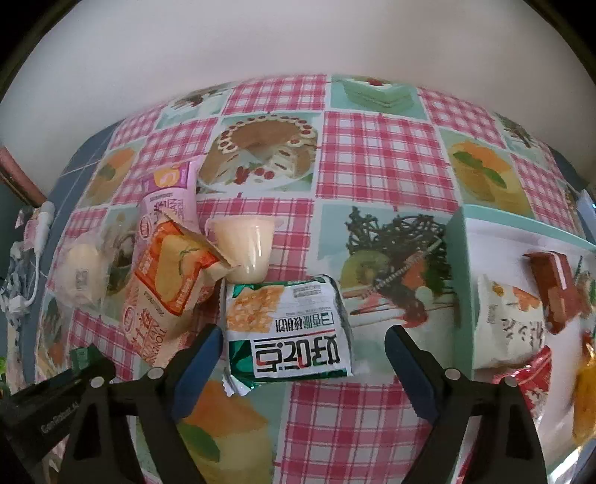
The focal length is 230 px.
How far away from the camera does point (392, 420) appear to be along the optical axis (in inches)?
4.03

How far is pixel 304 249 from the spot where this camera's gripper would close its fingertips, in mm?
50

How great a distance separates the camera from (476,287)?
0.114 meters

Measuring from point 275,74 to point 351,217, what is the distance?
0.286 metres

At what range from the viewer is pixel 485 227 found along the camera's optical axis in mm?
129

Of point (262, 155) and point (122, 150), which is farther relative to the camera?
point (122, 150)

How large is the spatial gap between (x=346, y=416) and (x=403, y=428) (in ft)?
0.122

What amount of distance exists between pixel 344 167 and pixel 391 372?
0.153 metres

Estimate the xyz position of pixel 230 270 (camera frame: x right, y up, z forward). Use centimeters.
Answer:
(-3.6, -0.4, 11.0)

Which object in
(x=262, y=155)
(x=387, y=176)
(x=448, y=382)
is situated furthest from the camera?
(x=262, y=155)

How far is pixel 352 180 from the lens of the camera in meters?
0.168

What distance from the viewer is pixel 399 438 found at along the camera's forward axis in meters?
0.097

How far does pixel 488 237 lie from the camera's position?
0.134m

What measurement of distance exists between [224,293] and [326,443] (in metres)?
0.105

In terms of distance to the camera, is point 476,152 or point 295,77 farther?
point 295,77

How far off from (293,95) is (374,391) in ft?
0.956

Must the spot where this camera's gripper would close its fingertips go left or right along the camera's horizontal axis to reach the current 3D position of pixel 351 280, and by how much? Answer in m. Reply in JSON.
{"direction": "right", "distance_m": 0.029}

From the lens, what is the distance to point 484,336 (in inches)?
3.90

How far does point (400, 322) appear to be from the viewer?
0.126m

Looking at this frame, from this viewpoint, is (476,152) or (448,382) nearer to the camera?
(448,382)

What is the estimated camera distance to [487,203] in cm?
15.2

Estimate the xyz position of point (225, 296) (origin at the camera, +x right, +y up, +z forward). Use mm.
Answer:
(-41, -18, 117)

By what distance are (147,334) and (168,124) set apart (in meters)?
0.274

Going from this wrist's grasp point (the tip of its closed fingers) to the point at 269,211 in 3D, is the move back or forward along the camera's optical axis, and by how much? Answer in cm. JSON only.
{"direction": "forward", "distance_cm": 3.5}

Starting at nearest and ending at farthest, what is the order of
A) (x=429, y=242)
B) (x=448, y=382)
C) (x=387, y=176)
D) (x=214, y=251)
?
(x=448, y=382) → (x=214, y=251) → (x=429, y=242) → (x=387, y=176)

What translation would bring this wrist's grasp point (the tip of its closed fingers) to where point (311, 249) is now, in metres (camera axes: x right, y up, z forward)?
(0.005, 0.045, 0.020)

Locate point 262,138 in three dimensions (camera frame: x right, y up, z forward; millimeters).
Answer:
(-39, 120, 197)
